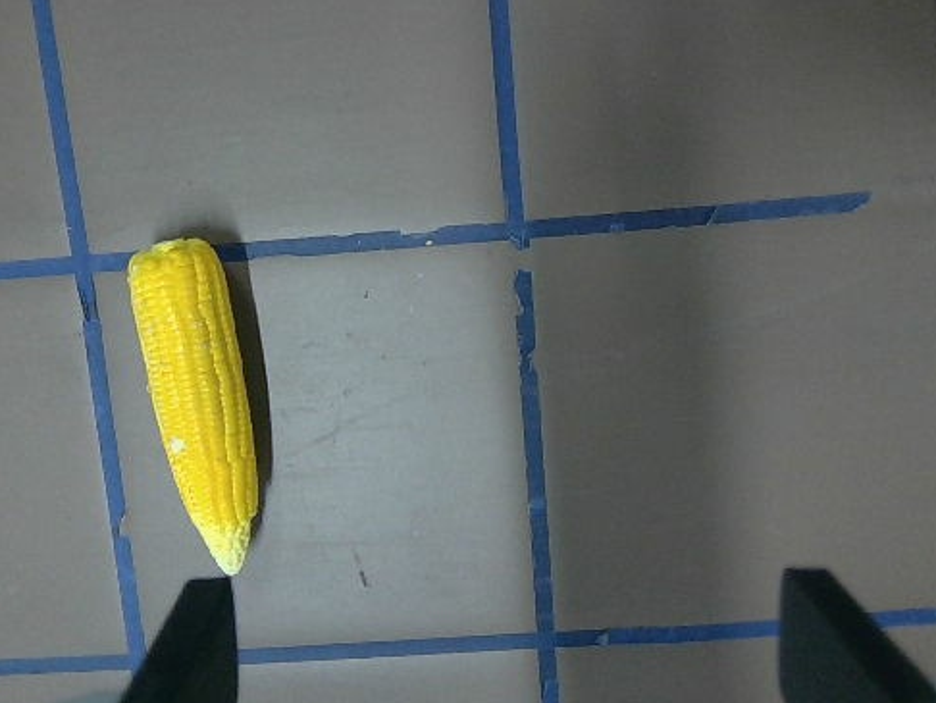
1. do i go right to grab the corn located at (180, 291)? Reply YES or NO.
NO
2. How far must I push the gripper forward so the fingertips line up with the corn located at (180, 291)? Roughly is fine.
Along the tool axis, the corn located at (180, 291) sits beyond the tool tip by 30 cm.
